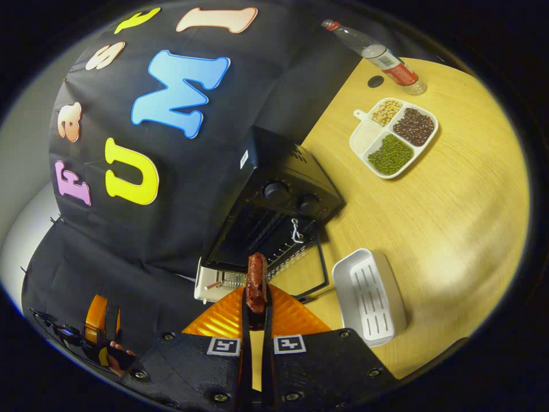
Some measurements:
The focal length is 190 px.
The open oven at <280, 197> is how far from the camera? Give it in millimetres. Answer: The depth is 275 mm.
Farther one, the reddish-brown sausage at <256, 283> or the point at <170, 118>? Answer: The point at <170, 118> sits farther back.
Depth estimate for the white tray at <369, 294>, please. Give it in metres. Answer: I'd estimate 0.204 m.
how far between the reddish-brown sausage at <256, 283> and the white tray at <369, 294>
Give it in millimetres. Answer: Straight line: 195 mm.
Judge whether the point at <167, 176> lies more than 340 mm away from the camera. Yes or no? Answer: yes
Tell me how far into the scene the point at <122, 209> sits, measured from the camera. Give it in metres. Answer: 0.650 m, roughly.
